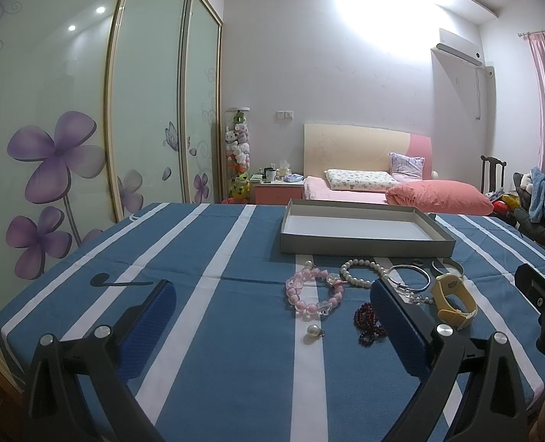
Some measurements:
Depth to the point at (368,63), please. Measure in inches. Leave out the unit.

75.9

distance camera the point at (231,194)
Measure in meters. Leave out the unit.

2.318

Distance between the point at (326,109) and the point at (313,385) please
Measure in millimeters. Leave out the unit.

2426

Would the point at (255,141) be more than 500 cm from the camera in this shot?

no

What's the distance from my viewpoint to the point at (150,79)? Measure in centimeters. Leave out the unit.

101.8

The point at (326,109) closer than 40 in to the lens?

no

